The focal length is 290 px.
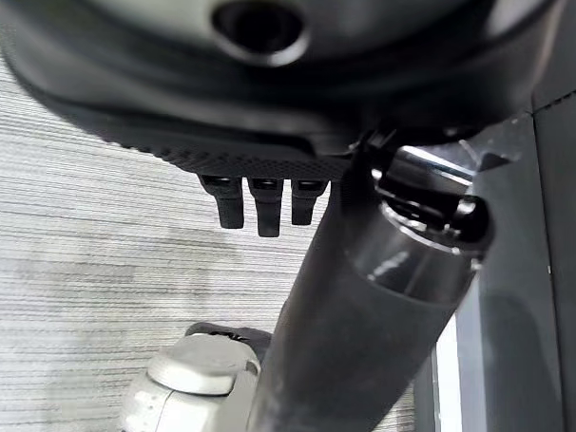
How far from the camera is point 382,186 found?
67mm

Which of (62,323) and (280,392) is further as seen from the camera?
(62,323)

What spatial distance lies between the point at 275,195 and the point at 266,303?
502mm

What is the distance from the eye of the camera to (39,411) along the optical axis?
1.556 ft

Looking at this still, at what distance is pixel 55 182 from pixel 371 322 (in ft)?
2.146

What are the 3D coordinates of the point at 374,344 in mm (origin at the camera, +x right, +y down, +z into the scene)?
(21, 31, 68)

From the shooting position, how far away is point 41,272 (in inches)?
20.22

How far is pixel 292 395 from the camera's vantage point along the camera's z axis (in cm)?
8.6

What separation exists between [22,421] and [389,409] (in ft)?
2.178

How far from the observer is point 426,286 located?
6.0cm

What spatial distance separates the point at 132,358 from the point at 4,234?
302 mm

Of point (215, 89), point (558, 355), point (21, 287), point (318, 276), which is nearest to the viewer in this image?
point (215, 89)

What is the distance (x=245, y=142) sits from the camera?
62 mm

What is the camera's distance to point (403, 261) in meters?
0.060

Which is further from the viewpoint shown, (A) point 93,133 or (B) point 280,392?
(B) point 280,392

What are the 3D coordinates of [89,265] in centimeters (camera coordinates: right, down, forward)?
(-35.4, 9.0, 53.5)

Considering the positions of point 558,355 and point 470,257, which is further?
point 558,355

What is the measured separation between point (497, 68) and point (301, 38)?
0.033 metres

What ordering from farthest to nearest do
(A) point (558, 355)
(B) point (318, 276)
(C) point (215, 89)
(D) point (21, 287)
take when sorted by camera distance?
(A) point (558, 355)
(D) point (21, 287)
(B) point (318, 276)
(C) point (215, 89)

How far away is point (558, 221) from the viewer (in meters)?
0.632

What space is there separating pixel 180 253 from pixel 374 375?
0.560 metres

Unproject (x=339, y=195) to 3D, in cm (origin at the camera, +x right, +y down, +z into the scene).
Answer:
(1.4, -0.5, 7.5)

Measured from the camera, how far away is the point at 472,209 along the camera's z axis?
67 mm
